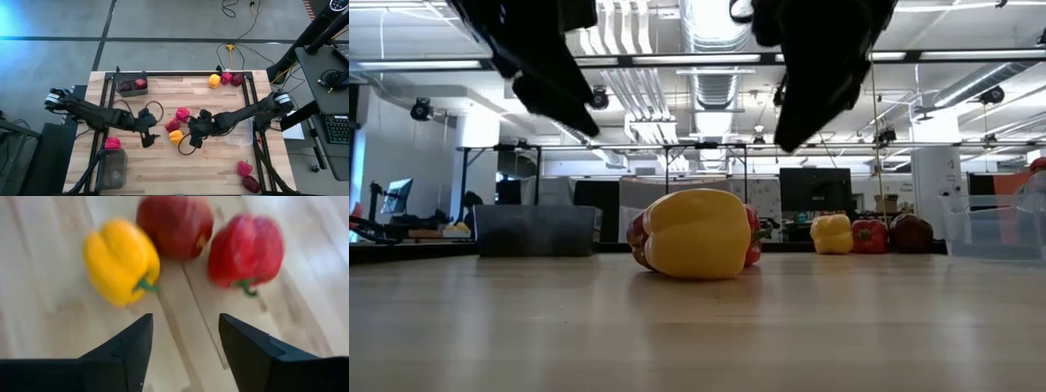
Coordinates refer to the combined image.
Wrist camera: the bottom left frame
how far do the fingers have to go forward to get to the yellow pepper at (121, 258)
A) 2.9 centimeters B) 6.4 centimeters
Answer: B)
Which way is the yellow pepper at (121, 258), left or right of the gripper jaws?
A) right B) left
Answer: B)
